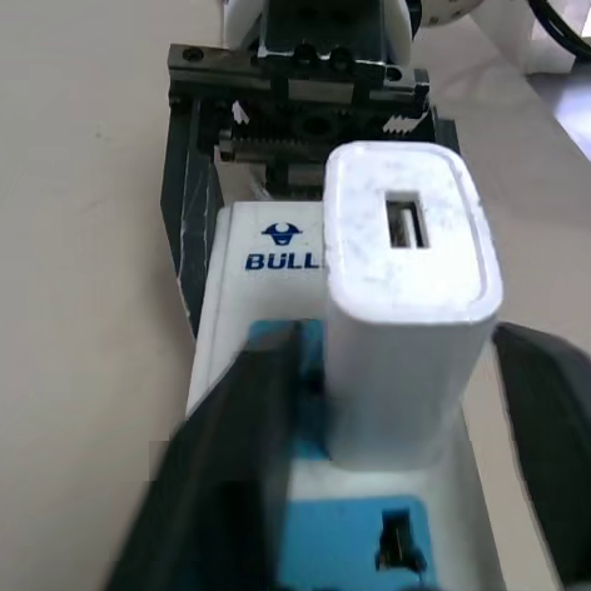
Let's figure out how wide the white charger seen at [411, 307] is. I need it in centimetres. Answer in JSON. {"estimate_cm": 2.5}
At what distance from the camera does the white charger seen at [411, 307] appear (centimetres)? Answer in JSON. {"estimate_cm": 7.2}
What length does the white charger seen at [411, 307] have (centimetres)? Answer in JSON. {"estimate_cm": 6.1}
